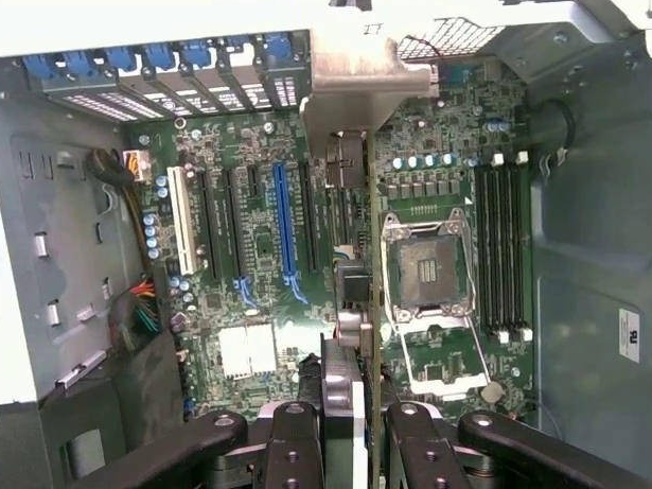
<question>As seen in the photo, which lies farther from the camera: the green motherboard at pixel x=261, y=243 or pixel x=127, y=80? Answer in a sentence.</question>
<answer>The green motherboard at pixel x=261, y=243 is farther.</answer>
<question>Check which of pixel x=385, y=353 and pixel x=567, y=119 is farther from the camera. Answer in a sentence.</question>
<answer>Pixel x=385, y=353 is further.</answer>
<question>Compared with pixel x=486, y=180, is pixel x=87, y=409 farther from the camera? (yes/no)</question>
<answer>No.</answer>
<question>Please compare pixel x=123, y=402 and pixel x=24, y=267 and say which is nearer to the camera. Tell me briefly.</question>
<answer>Pixel x=24, y=267, by the look of it.</answer>
<question>Compute the norm of the vector from the green motherboard at pixel x=261, y=243 to pixel x=24, y=267. Roughly is fine. Tell me briefly.</question>
<answer>Approximately 17 centimetres.</answer>
